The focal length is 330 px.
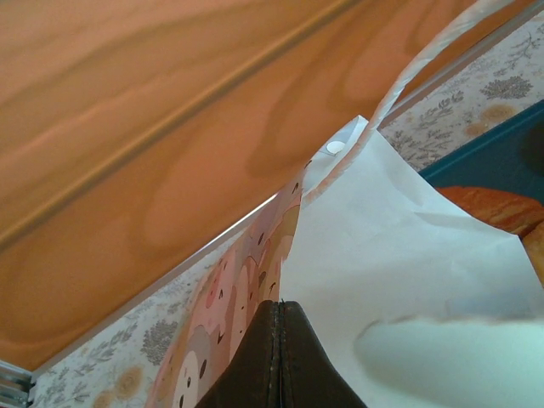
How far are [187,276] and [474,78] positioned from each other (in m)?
0.55

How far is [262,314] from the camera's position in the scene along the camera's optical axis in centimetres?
8.2

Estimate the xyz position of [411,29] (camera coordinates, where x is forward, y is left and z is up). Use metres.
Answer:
(0.540, -0.229, 0.286)

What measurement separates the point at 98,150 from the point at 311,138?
0.32m

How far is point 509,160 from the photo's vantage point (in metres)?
0.39

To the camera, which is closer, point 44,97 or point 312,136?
point 44,97

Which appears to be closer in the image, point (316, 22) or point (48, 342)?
point (316, 22)

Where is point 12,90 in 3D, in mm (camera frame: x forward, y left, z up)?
(352, 279, 121)

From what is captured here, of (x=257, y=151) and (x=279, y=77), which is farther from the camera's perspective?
(x=257, y=151)

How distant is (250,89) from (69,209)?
0.968ft

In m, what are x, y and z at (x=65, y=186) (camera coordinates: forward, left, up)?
(0.422, 0.267, 0.021)

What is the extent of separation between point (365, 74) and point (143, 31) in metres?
0.34

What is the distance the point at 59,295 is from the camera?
1.603ft

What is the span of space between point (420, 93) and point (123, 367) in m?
0.62

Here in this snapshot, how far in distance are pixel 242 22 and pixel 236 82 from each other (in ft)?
0.24

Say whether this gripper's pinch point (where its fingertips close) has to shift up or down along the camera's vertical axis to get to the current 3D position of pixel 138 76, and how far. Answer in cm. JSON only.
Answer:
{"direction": "up", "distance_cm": 18.7}

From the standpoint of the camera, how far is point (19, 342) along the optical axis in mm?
497

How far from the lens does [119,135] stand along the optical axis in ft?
1.39

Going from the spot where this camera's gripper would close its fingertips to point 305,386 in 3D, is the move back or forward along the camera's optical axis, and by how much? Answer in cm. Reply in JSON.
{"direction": "back", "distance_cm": 4.2}

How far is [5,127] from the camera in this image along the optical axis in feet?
1.19

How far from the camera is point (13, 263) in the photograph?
0.44 m

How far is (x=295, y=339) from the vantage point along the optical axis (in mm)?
69

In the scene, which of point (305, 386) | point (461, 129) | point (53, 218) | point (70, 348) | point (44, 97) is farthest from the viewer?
point (70, 348)

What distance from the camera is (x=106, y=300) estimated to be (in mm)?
529

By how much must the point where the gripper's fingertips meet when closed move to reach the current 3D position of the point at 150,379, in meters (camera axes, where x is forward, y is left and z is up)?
(0.308, 0.151, -0.184)

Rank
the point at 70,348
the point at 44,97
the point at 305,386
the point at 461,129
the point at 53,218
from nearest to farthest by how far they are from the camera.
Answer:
the point at 305,386 → the point at 44,97 → the point at 53,218 → the point at 461,129 → the point at 70,348

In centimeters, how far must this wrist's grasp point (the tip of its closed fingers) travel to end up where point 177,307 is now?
41.0
